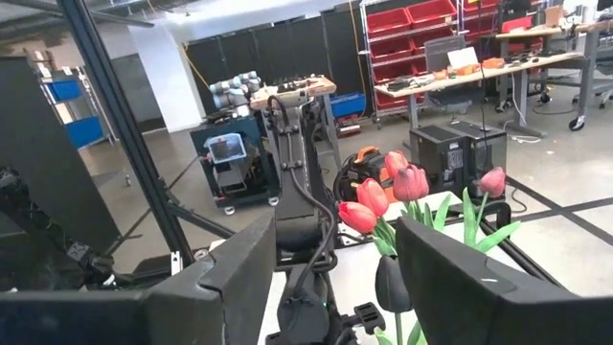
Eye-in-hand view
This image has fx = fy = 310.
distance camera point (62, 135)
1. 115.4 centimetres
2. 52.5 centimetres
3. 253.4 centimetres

3

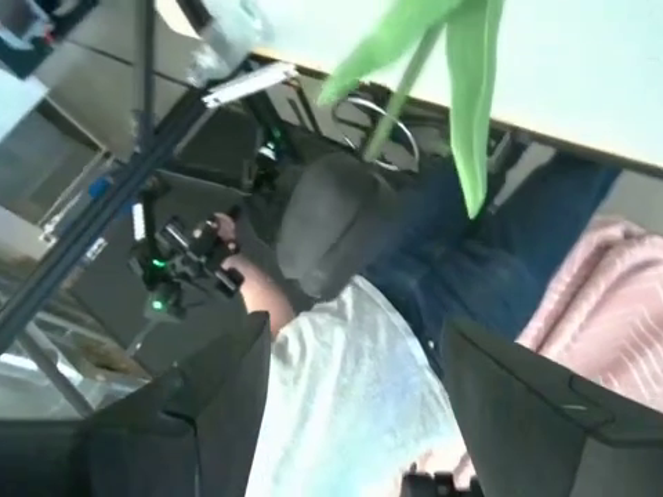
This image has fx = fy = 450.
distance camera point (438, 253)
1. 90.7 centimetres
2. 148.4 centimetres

1

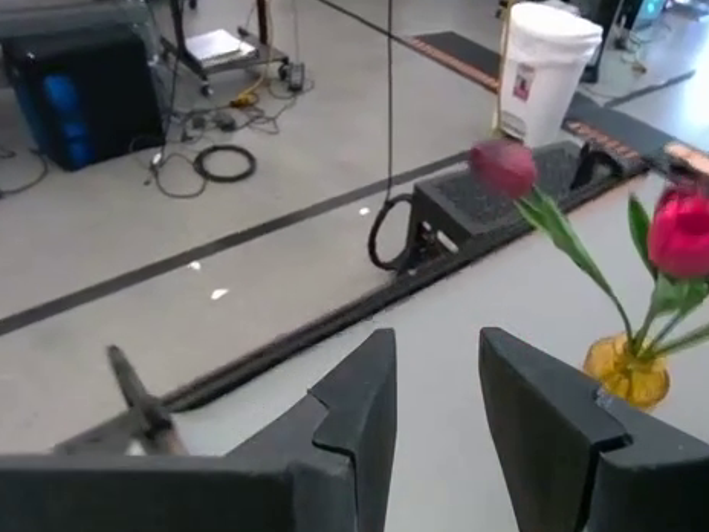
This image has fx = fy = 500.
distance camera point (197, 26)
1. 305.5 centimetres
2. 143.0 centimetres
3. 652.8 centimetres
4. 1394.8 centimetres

1

